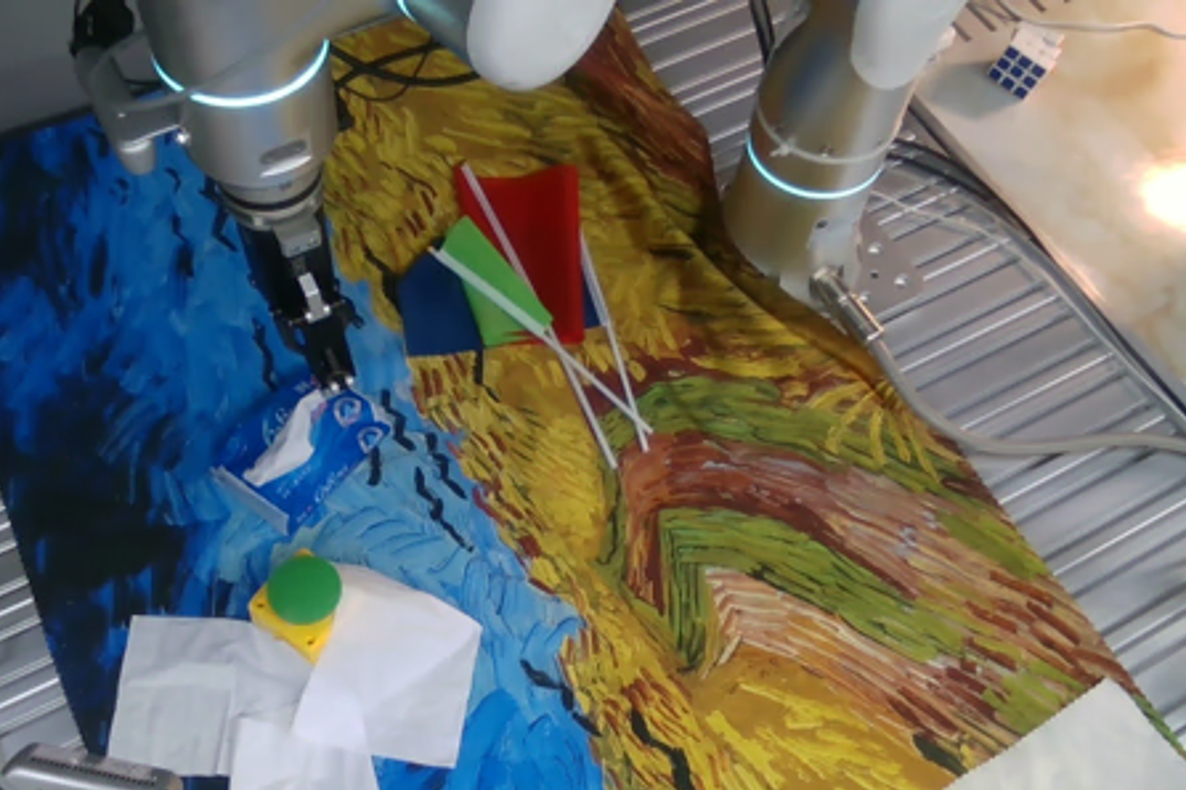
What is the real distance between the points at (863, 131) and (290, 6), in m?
0.555
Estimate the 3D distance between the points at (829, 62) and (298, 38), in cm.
48.1
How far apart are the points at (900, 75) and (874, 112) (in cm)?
3.8
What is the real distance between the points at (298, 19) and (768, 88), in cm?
52.0
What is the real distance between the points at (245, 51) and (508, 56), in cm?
14.2
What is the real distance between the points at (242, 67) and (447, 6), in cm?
11.7
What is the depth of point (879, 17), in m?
0.891
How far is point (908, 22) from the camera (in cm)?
90.3
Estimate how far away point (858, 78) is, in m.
0.961
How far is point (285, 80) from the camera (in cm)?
68.2
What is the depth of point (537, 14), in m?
0.618
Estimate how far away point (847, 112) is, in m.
0.995
